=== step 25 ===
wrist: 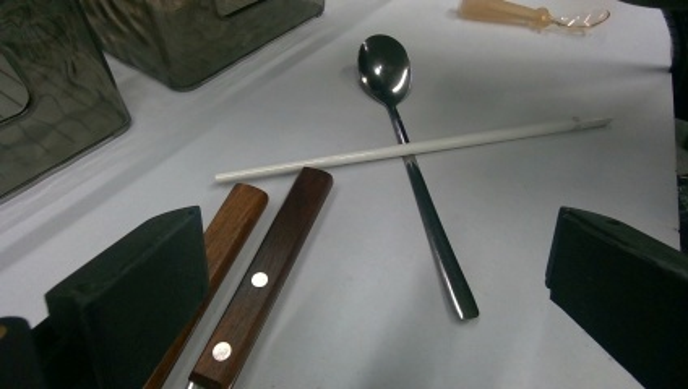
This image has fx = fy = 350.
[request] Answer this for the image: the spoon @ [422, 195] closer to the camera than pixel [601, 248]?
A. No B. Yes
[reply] A.
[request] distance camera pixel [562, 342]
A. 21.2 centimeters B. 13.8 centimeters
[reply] B.
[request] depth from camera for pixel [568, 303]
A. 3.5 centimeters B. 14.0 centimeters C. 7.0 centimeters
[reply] C.
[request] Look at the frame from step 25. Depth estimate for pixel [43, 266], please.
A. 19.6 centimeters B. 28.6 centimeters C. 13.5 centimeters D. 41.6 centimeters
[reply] C.
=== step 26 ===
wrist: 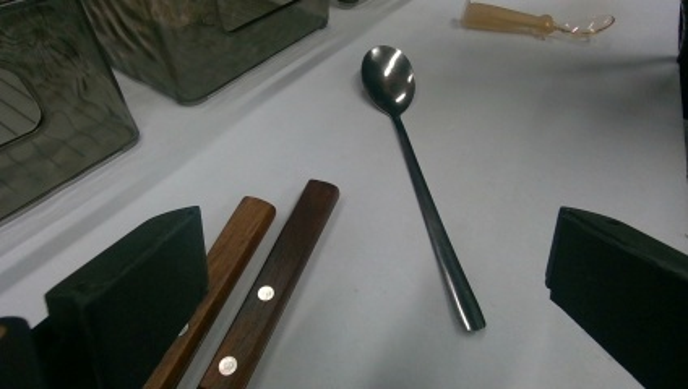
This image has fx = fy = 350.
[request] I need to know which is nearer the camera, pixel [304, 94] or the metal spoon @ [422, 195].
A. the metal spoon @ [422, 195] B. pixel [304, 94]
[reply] A.
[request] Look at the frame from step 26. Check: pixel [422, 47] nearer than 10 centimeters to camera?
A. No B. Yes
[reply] A.
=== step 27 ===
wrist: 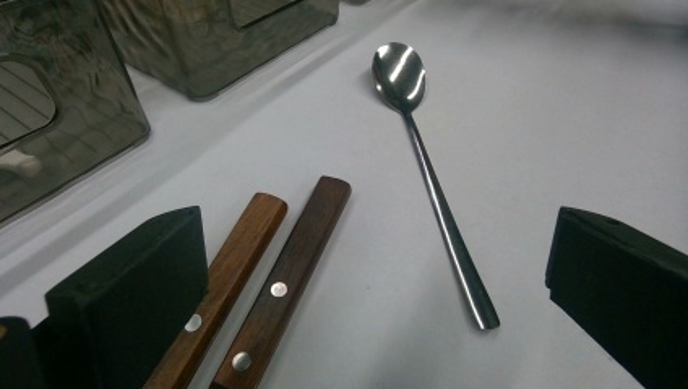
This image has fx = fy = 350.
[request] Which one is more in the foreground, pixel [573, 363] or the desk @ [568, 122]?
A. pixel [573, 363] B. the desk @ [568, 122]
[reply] A.
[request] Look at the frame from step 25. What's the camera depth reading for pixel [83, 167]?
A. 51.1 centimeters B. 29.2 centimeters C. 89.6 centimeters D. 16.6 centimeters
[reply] D.
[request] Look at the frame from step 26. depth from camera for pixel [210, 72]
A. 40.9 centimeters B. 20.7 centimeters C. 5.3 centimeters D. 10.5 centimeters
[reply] B.
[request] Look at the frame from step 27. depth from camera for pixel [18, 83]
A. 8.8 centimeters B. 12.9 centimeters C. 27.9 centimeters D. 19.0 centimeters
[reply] B.
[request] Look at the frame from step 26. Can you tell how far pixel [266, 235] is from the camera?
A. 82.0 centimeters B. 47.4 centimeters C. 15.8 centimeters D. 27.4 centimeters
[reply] C.
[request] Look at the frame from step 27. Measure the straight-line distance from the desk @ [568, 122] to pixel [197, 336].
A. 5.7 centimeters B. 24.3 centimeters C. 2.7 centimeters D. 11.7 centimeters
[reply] B.
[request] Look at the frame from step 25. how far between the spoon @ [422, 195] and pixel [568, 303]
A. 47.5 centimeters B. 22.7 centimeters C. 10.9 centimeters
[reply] C.
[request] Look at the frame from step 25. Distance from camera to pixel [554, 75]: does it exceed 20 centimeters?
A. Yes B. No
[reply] A.
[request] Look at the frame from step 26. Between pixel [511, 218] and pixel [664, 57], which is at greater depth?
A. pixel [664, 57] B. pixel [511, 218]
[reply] A.
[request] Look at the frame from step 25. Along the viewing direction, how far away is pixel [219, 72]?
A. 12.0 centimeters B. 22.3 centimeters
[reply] B.
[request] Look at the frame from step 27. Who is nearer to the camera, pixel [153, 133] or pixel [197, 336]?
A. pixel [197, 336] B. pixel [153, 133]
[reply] A.
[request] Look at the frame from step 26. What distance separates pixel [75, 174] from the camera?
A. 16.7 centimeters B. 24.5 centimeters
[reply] A.
